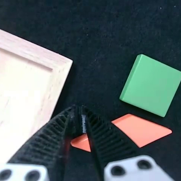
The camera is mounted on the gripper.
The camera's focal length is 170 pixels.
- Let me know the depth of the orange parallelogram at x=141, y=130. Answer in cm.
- 12.7 cm
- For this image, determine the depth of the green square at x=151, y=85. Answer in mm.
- 123 mm
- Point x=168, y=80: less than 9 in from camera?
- yes
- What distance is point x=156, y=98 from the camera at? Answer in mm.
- 124 mm
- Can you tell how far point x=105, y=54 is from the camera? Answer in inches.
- 4.9 in
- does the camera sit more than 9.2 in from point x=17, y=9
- no
